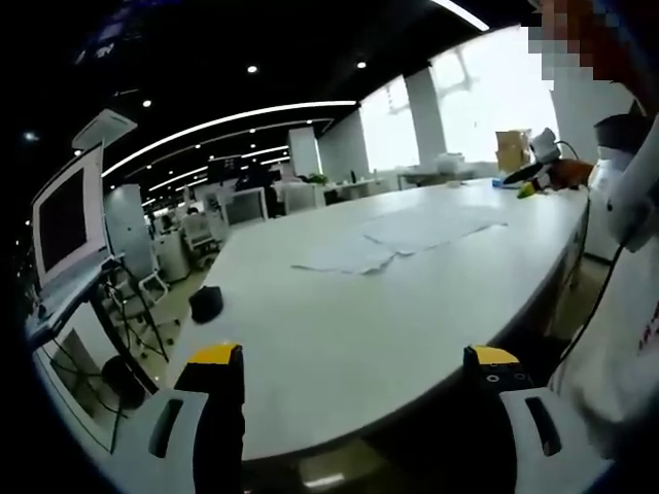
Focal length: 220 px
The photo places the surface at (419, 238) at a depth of 47.4 centimeters.
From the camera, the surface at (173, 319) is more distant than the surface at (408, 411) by 152.3 centimeters.
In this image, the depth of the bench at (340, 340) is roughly 21.8 centimeters.
